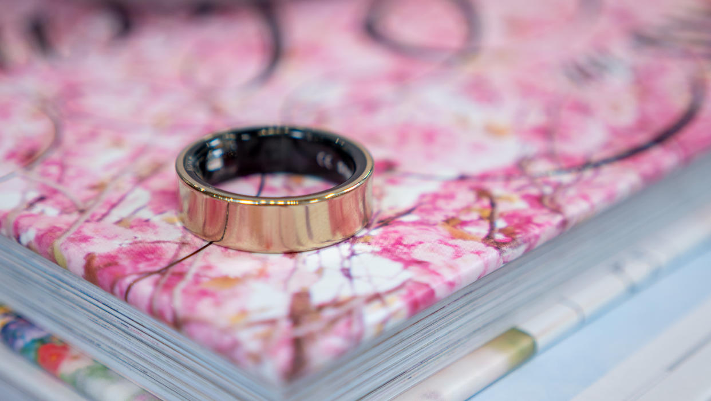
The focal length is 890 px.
real length of the gold ring (centimeters)? Format: JSON Answer: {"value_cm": 2.4}
